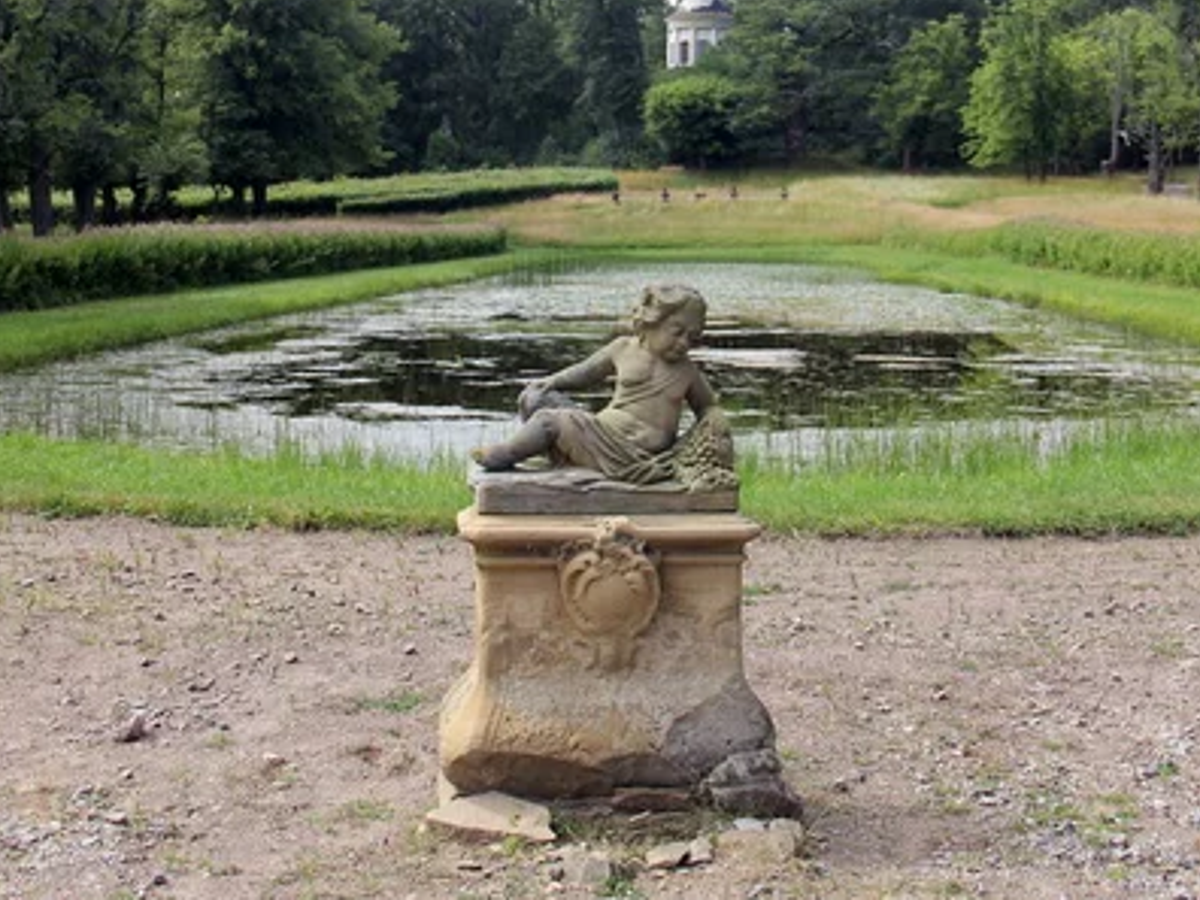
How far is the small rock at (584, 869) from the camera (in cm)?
486.7
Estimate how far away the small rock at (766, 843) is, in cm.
504.3
